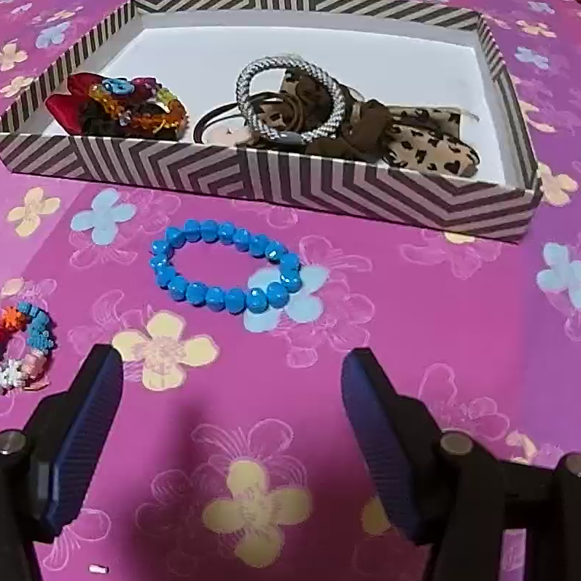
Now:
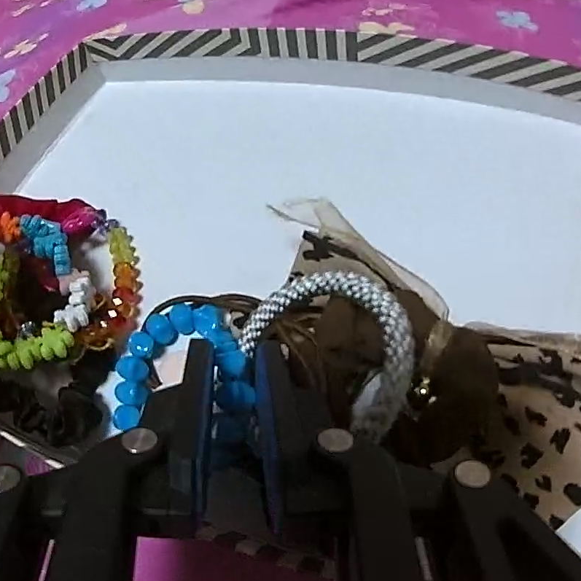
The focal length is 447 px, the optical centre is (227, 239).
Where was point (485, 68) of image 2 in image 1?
[397, 11]
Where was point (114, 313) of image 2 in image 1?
[178, 116]
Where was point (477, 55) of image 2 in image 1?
[390, 3]
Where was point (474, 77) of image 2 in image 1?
[390, 18]
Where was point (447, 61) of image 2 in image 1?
[373, 7]
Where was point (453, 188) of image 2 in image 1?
[373, 70]
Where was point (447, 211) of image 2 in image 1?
[368, 79]
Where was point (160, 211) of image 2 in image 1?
[197, 83]
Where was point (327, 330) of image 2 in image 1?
[301, 88]
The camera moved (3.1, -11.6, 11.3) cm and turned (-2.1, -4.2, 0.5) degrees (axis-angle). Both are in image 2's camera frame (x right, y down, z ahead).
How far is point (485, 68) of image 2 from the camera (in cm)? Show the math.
Same point in image 1: (397, 11)
Lens distortion: too large to triangulate
Estimated depth ≈ 18.7 cm
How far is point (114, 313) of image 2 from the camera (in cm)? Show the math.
Same point in image 1: (178, 116)
Lens distortion: small
Corrected for the turn = (178, 116) rotated by (2.1, 4.2, -0.5) degrees = (209, 99)
Shift in y = 99 − 313 = -214 px
Pixels from centre = 99 − 239 = -140 px
Depth = (focal length × move down − pixels from centre × move ahead) ÷ shift = (447 × (-11.6) − (-140) × 11.3) ÷ (-214) = (-5185.2 − (-1582)) ÷ (-214) = -3603.2 ÷ (-214) = 16.8 cm
